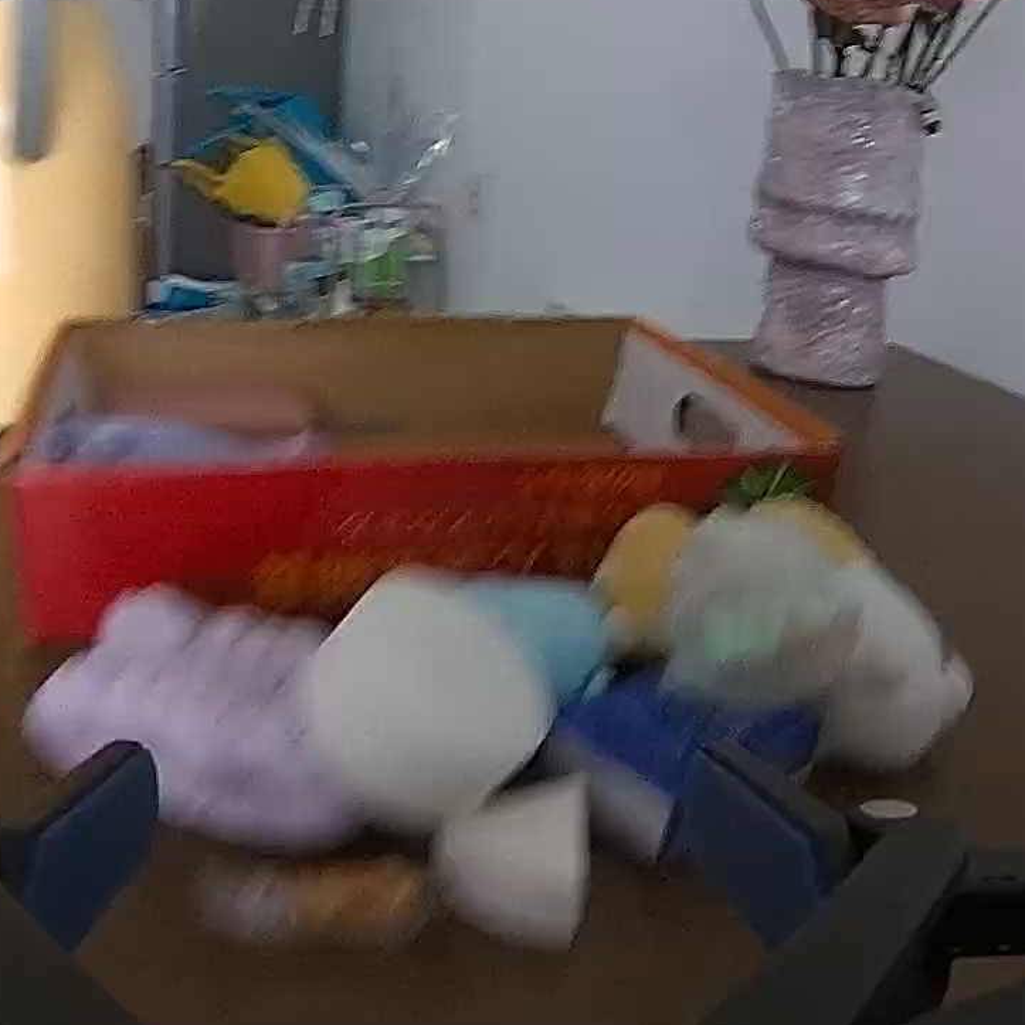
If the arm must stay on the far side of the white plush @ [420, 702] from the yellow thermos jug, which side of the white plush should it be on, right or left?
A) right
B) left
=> A) right
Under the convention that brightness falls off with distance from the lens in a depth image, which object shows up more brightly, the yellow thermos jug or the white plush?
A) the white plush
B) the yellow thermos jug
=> A) the white plush
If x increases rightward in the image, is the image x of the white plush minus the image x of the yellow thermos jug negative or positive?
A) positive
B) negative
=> A) positive
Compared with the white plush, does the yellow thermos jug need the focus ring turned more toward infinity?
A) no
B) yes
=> B) yes
